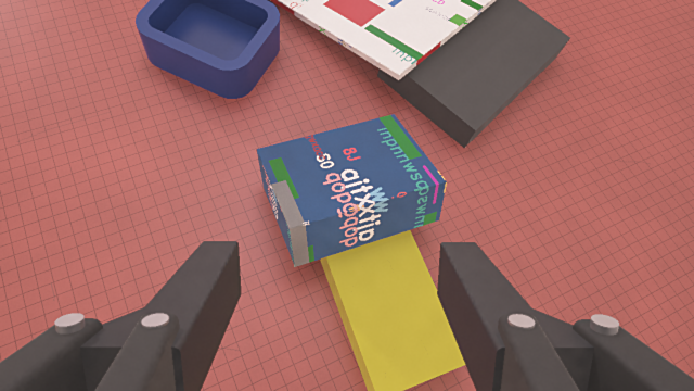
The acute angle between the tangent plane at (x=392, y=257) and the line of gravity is 90 degrees.
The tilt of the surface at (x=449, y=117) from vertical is 1 degree.
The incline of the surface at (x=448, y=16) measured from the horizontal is 11 degrees.
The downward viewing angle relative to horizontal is 64 degrees.
